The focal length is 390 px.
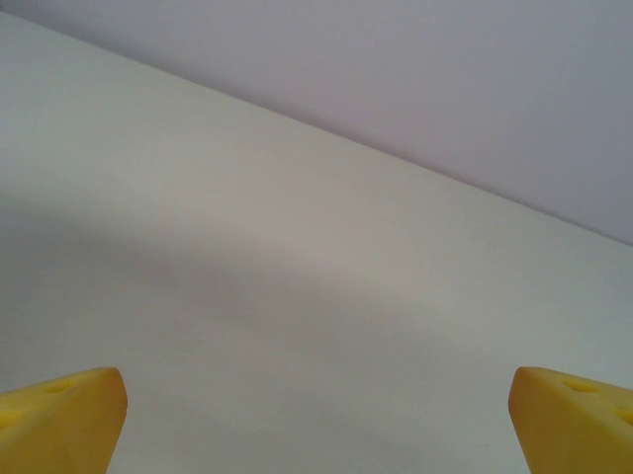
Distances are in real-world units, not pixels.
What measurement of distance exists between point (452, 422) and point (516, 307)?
0.518ft

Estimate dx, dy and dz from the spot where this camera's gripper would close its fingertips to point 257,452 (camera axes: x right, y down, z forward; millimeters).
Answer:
(-40, 105, 155)

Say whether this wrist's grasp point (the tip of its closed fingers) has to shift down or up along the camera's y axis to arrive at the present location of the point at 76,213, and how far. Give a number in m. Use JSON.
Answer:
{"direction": "up", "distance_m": 0.057}

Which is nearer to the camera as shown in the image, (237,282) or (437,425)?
(437,425)

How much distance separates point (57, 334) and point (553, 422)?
30.8cm

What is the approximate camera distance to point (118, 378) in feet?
0.301

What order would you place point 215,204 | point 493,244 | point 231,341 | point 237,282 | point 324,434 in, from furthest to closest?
1. point 493,244
2. point 215,204
3. point 237,282
4. point 231,341
5. point 324,434

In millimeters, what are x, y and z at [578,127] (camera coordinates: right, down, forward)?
(321, -135, 473)

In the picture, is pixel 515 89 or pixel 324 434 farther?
pixel 515 89

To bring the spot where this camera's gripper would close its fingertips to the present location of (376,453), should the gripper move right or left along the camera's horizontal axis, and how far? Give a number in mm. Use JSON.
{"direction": "right", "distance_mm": 39}

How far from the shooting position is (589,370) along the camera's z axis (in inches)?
13.94

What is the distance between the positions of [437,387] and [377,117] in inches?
15.19

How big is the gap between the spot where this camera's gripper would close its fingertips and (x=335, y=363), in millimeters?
222

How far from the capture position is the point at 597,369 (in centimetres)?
35.7

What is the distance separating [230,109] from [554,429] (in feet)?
1.803

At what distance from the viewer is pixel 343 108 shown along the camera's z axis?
0.567 m

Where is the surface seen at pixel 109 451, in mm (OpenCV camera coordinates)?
(-48, 49, 88)

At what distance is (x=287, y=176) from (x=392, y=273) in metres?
0.174

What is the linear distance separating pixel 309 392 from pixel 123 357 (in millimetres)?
136

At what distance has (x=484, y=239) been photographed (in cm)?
46.1

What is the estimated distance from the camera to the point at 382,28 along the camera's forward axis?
486mm

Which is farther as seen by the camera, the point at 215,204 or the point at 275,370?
the point at 215,204

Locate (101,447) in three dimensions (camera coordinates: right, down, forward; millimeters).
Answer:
(-48, 47, 84)

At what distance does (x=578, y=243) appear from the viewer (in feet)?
1.632

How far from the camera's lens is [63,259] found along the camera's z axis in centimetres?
31.9

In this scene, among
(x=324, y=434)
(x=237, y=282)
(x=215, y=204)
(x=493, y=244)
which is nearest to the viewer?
(x=324, y=434)

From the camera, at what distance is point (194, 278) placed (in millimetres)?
333
